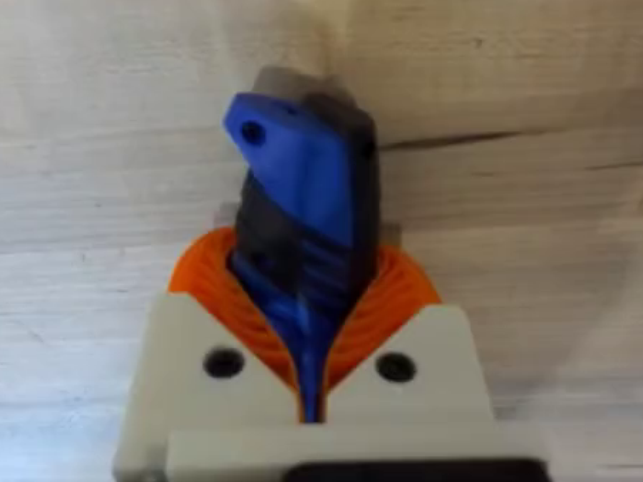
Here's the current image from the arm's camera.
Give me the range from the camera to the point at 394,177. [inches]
7.3 inches
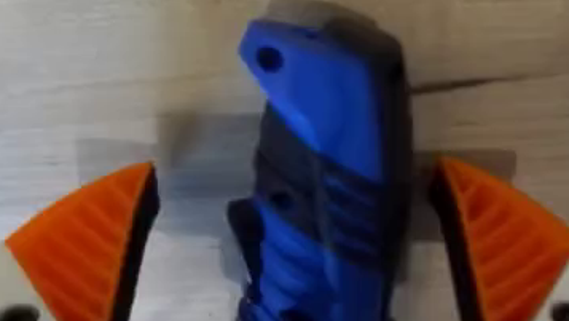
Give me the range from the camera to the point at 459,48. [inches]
7.1 inches
